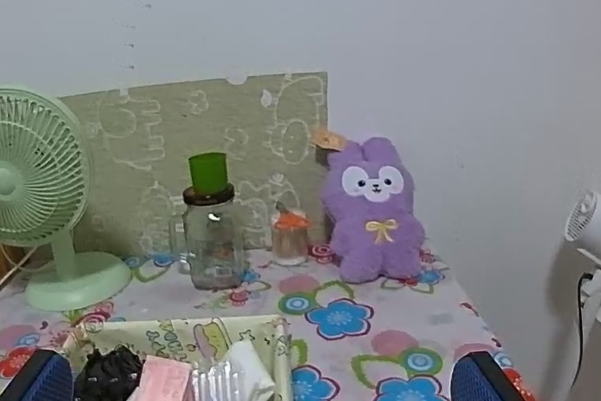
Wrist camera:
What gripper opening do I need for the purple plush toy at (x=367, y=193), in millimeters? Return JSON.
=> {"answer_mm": 119}
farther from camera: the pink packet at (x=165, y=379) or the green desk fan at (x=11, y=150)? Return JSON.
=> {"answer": "green desk fan"}
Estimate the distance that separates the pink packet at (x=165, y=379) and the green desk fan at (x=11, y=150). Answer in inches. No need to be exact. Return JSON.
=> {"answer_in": 14}
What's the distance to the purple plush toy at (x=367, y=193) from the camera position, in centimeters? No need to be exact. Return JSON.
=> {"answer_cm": 68}
